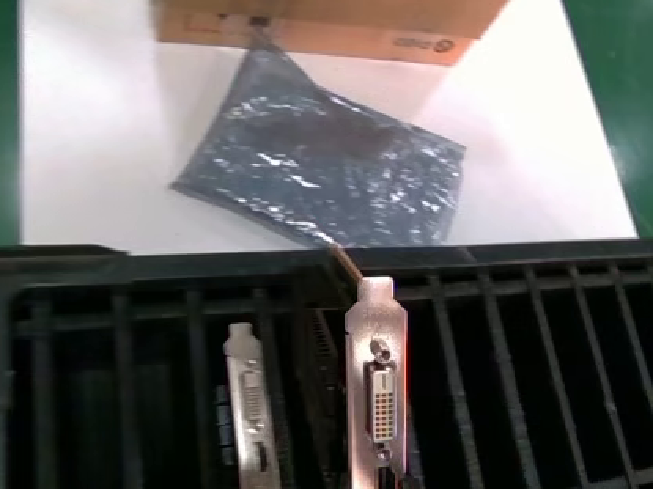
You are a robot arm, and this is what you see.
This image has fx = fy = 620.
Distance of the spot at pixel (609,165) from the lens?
About 680 mm.

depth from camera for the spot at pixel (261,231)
About 515 mm.

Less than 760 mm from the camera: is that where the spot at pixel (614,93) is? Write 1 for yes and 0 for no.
0

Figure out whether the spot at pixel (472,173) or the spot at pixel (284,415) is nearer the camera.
The spot at pixel (284,415).

